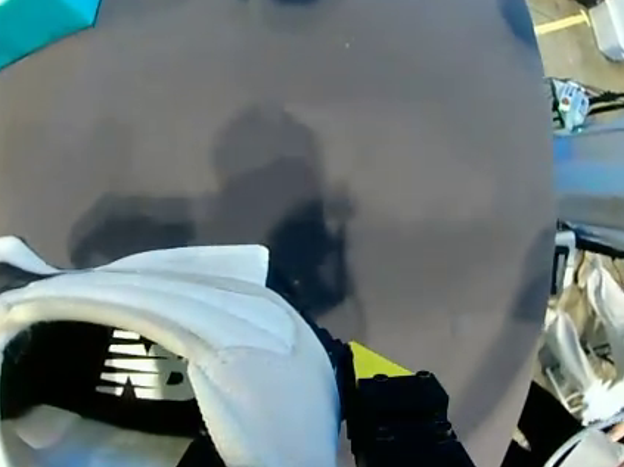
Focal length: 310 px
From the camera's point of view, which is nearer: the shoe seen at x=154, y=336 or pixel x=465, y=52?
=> the shoe seen at x=154, y=336
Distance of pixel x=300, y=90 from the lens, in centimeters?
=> 30.9 centimeters
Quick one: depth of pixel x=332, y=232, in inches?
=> 13.1 inches
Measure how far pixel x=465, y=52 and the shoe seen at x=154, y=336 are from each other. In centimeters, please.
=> 42.7 centimeters
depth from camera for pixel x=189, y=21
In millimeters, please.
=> 285 millimeters
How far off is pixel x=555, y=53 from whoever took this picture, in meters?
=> 1.080 meters
